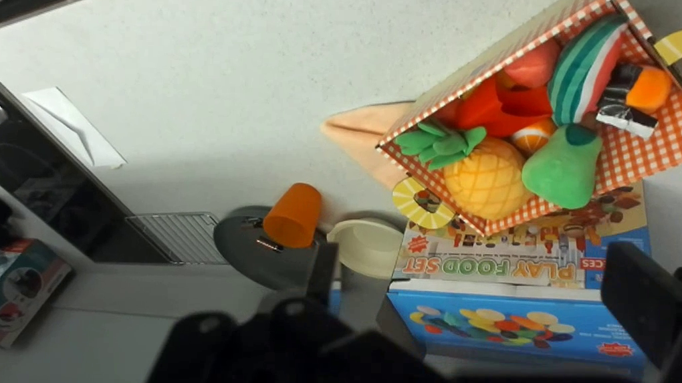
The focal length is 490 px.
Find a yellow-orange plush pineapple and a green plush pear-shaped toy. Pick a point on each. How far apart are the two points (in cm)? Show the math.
Yellow-orange plush pineapple: at (485, 186), depth ≈ 50.9 cm
Green plush pear-shaped toy: at (559, 168), depth ≈ 46.8 cm
Difference in the image plane ≈ 6.3 cm
Depth difference = 50.9 - 46.8 = 4.1 cm
Straight-line distance = √(difference in the image plane² + depth difference²) = √(6.3² + 4.1²) = 7.5 cm
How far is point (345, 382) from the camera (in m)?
0.09
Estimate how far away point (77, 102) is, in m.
0.78
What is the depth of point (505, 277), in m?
0.55
